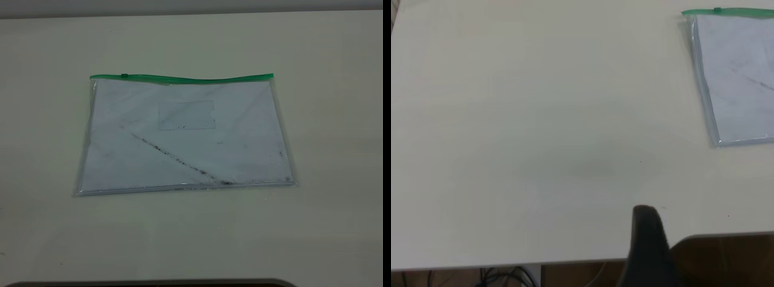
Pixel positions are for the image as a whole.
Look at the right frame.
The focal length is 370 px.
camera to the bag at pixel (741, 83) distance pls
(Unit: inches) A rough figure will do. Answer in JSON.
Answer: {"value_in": 21}
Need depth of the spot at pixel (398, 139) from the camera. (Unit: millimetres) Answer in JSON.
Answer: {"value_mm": 521}
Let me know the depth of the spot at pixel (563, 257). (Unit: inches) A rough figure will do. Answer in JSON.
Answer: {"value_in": 17}
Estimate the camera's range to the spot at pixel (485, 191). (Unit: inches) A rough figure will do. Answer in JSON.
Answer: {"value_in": 19}
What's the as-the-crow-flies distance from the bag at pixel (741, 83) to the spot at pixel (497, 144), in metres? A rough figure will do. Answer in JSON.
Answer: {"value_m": 0.36}
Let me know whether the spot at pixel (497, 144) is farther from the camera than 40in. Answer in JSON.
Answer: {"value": false}
